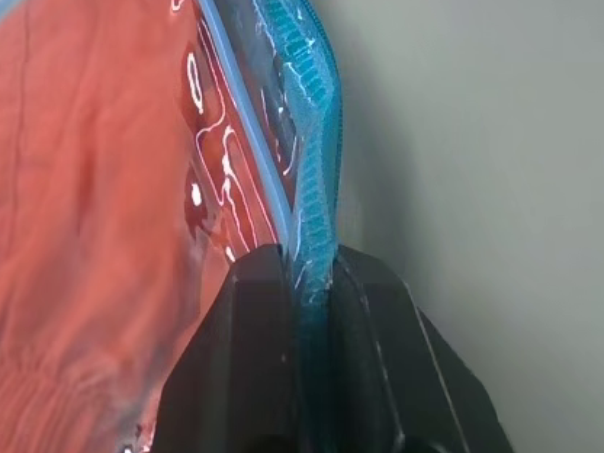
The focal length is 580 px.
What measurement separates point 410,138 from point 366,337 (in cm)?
5.8

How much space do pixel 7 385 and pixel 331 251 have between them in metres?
0.09

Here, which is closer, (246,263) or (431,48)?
(246,263)

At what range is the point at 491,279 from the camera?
10.4cm

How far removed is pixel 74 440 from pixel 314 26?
9.9 cm

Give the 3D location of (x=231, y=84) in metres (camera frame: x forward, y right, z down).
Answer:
(0.118, -0.015, -0.029)

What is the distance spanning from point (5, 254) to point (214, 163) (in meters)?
0.07

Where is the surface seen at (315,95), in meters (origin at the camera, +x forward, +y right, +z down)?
(0.108, 0.002, -0.025)

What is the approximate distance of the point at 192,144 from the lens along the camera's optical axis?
0.12m

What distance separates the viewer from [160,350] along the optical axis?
0.376ft

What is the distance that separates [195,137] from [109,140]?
0.097ft

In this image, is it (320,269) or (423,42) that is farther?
(423,42)

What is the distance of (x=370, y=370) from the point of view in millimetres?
65

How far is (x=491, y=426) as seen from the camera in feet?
0.20

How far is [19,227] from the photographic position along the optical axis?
147 millimetres

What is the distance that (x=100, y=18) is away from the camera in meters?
0.15

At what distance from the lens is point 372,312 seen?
0.232 ft

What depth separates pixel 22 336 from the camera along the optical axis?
13.3cm

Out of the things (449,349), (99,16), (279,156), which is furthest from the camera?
(99,16)

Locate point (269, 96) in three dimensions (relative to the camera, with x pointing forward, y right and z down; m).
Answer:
(0.112, -0.007, -0.026)

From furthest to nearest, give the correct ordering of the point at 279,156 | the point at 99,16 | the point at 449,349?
the point at 99,16 → the point at 279,156 → the point at 449,349

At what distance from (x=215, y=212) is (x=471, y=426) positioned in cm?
7.1

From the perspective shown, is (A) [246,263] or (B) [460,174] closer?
(A) [246,263]
